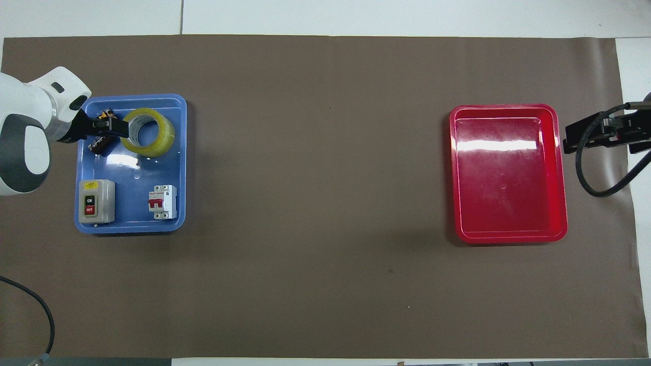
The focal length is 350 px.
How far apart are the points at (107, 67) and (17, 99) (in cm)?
45.9
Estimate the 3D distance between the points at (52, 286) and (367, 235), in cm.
76.0
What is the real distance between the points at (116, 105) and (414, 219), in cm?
78.1
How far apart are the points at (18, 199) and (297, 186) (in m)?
0.681
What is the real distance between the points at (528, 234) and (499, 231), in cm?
6.7
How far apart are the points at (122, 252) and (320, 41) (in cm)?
71.4
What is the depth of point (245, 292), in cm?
83.0
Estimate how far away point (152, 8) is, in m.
0.916
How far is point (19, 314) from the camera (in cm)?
81.4
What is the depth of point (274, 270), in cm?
83.7
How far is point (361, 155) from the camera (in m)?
0.861
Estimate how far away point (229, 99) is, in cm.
88.3
